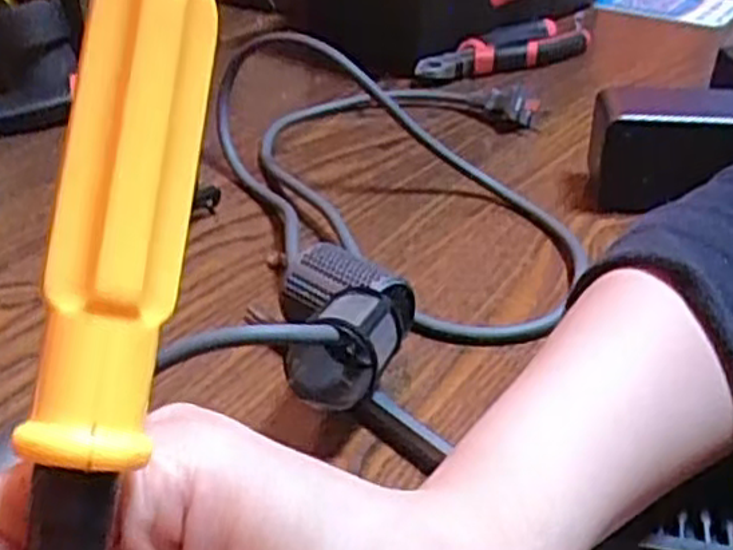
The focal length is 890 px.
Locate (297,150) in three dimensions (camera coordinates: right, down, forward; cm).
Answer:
(-4.2, -7.5, 53.9)

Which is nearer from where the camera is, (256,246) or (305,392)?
(305,392)

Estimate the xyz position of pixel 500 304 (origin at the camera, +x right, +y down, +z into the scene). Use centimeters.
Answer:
(6.1, 1.3, 40.5)

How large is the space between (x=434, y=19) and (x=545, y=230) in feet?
0.893

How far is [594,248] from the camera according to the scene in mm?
443

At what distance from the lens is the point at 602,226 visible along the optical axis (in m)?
0.460

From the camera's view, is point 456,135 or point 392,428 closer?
point 392,428

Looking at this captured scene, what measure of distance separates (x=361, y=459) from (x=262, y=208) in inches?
7.80

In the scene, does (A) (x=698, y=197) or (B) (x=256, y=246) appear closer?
(A) (x=698, y=197)

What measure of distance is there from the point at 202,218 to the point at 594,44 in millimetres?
369

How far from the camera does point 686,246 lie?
27.5 centimetres

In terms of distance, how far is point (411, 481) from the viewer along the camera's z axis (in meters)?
0.316

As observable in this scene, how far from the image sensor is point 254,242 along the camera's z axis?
1.477ft

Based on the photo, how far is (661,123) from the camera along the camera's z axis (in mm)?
444

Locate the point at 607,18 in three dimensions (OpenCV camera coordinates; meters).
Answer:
(0.200, -0.212, 0.729)

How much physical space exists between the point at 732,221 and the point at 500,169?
253mm

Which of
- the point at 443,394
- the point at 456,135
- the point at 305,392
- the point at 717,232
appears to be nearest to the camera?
the point at 717,232

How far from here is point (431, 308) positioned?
0.404 m

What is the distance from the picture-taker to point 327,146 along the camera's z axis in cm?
54.8

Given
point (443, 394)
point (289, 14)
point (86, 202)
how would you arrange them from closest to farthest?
1. point (86, 202)
2. point (443, 394)
3. point (289, 14)

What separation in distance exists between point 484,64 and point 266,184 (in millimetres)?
221

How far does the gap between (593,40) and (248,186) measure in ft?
1.103

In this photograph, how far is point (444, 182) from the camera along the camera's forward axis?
50.8cm
